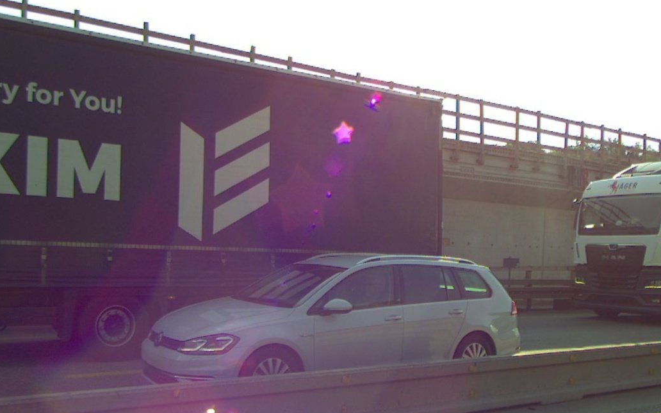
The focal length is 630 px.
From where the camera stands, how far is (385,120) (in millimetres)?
10451

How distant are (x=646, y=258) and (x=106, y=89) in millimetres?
12876

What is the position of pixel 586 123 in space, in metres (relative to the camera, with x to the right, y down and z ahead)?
(9.42, -2.90, 24.16)

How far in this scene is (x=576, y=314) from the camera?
16.0 m

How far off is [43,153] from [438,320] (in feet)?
16.5

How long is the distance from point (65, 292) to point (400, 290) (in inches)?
168

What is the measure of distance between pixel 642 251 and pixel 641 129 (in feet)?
39.7

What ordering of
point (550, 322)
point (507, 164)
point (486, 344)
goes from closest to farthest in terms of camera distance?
point (486, 344) → point (550, 322) → point (507, 164)

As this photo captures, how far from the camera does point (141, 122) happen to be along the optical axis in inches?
324

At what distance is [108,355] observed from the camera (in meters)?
8.04

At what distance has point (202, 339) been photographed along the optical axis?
6054 mm

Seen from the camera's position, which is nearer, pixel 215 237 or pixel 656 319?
pixel 215 237

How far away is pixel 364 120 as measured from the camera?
10.2 metres

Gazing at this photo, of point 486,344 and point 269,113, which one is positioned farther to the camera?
point 269,113

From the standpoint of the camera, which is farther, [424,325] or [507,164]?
[507,164]

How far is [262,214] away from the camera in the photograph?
9.10 m

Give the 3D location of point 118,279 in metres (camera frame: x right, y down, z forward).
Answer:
(-2.73, 0.90, 7.91)

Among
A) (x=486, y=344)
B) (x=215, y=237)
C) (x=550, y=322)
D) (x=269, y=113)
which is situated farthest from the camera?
(x=550, y=322)

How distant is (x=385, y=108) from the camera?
10.4 meters

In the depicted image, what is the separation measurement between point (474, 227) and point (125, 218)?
53.0ft

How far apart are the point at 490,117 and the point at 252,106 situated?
1377 cm

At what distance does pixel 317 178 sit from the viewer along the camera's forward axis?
9.65m

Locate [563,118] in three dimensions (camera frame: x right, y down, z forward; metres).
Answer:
(8.20, -2.97, 23.10)
